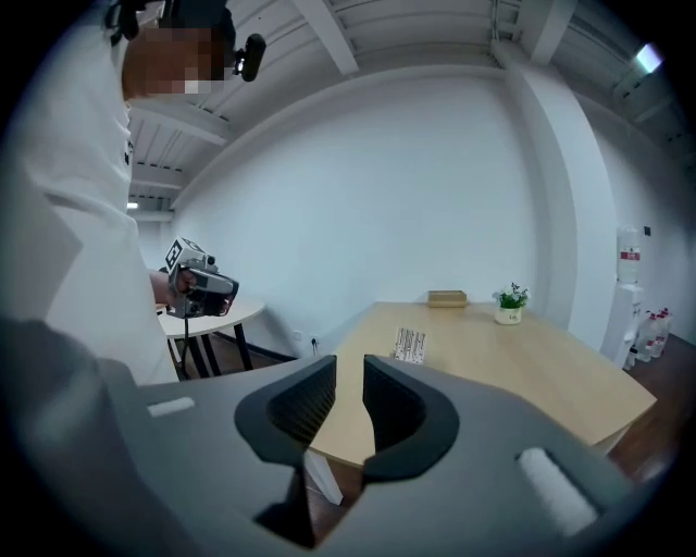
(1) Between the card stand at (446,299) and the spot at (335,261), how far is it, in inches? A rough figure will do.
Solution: 32
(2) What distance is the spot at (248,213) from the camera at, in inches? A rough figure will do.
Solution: 62
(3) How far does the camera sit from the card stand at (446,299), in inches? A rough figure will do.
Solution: 35
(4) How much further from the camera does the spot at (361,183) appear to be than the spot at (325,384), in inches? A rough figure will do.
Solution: 40
